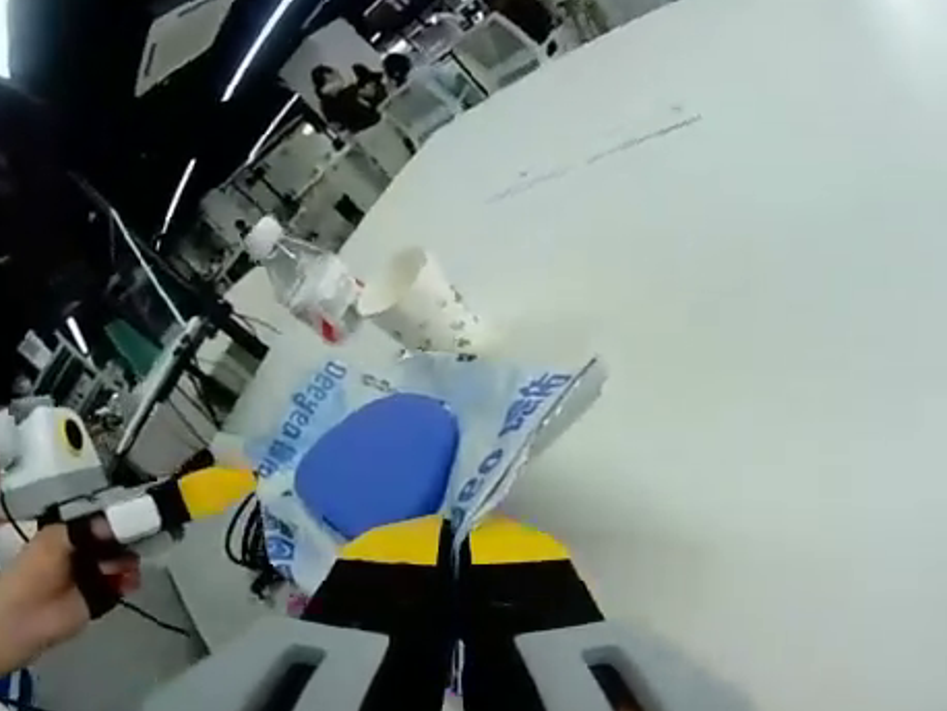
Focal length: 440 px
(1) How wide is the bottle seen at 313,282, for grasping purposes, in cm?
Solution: I'd put it at 6 centimeters.
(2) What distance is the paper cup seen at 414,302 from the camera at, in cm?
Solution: Estimated at 29 centimeters.
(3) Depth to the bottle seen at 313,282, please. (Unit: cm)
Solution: Depth: 33 centimeters.
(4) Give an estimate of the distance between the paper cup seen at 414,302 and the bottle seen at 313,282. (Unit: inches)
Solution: Roughly 4 inches.
